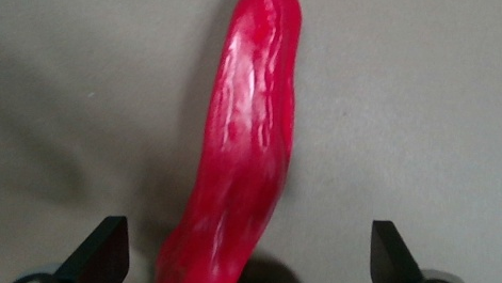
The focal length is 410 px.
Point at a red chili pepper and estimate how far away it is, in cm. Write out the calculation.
Pixel: (203, 258)
Endpoints: (204, 139), (287, 165)
Apparent size = sqrt((287 - 204)^2 + (165 - 139)^2) = 87 px
Actual size: about 3.3 cm
Distance = focal length * actual size / apparent size = 410 * 3.3 / 87 = 15.6 cm
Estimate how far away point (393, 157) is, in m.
0.199
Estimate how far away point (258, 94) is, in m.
0.148
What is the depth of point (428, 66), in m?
0.197
